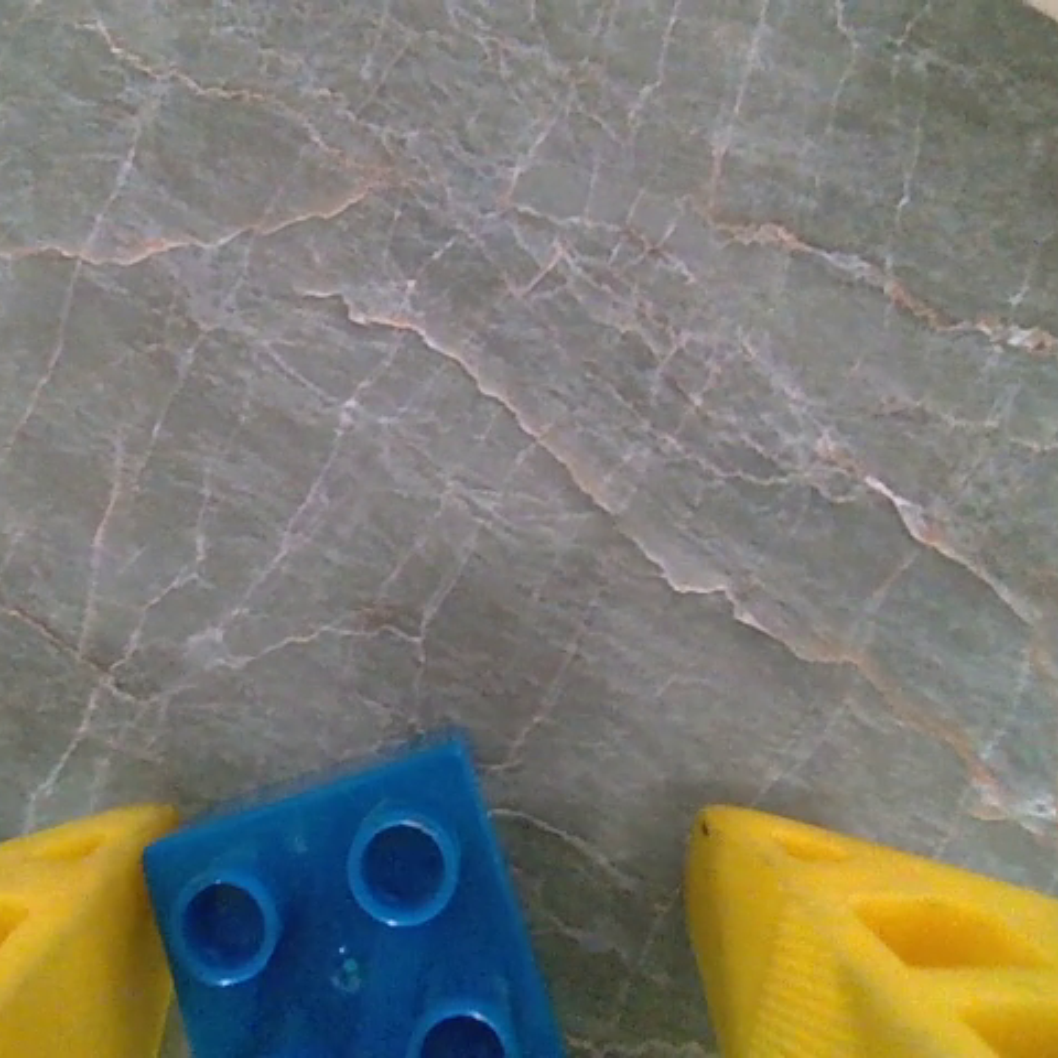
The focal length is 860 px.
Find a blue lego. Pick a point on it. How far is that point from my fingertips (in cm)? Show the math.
Where the fingertips would meet: at (437, 845), depth ≈ 9.3 cm
Blue lego: at (349, 926), depth ≈ 7.6 cm
Forward = object depth − fingertip depth = 7.6 − 9.3 = -1.7 cm
Right of the fingertips ≈ -0.8 cm
Down from the fingertips ≈ 0.1 cm
Straight-line distance = √(forward² + right² + down²) = √((-1.7)² + (-0.8)² + 0.1²) = 1.9 cm
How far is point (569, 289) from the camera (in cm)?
10.4
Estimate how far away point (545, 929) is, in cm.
9.4
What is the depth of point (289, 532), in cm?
10.1
